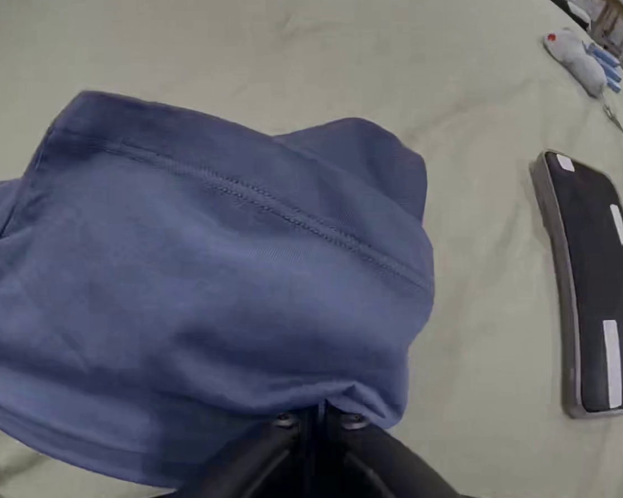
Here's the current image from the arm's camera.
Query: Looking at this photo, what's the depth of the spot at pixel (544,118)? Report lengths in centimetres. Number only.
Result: 20.4
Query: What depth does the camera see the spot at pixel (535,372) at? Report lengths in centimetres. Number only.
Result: 11.8
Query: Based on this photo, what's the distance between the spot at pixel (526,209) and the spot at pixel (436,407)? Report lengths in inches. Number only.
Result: 4.9
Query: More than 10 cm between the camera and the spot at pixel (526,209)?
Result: Yes
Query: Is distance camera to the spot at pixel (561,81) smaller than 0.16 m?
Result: No
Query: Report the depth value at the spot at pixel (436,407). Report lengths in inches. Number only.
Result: 4.4
